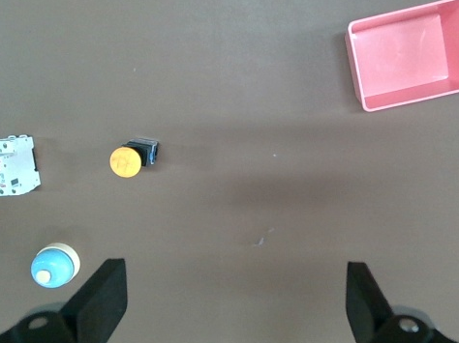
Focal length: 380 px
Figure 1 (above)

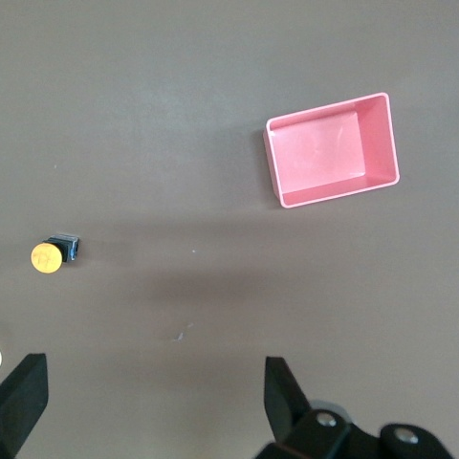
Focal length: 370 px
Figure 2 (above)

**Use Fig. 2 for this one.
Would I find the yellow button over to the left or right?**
left

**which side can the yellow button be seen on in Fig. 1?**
left

